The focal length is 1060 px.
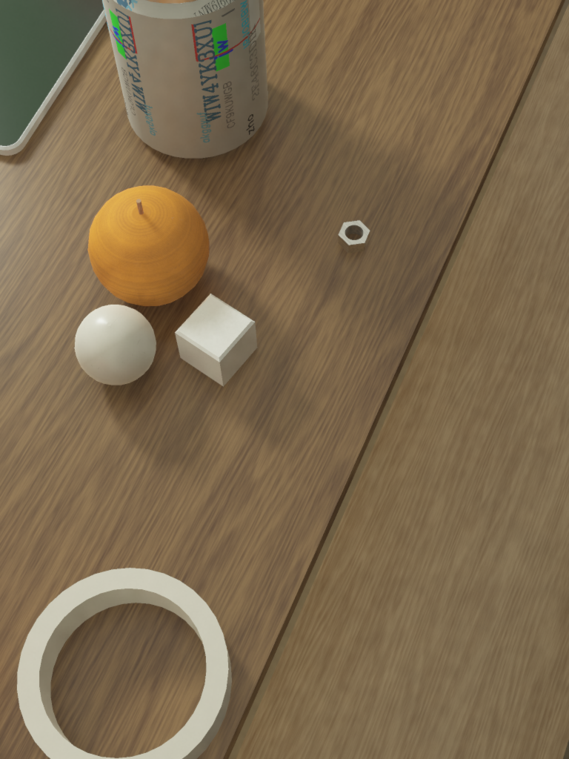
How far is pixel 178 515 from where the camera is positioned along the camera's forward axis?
1.771 ft

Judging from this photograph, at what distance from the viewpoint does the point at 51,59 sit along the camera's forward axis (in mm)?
678

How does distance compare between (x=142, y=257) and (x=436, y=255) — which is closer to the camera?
(x=142, y=257)

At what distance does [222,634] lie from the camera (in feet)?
1.597

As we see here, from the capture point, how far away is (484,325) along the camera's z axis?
1335mm

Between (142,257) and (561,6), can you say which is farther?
(561,6)

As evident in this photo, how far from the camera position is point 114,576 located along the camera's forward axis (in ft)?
1.642

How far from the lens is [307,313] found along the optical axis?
0.595 metres

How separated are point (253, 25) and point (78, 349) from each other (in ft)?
0.660

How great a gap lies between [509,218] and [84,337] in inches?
38.34

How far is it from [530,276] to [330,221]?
0.800 meters

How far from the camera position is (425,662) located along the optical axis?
3.740 ft

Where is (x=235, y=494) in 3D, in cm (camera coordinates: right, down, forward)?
(-2.5, 5.9, 54.4)

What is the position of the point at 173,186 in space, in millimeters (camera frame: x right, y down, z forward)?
(-67, -116, 638)

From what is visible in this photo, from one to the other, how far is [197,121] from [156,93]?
0.029 m

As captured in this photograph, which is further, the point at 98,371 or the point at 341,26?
the point at 341,26

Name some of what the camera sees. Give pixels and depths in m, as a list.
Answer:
- cube (216,339): 0.553 m
- ball (115,345): 0.541 m

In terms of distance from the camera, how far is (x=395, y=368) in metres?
0.577
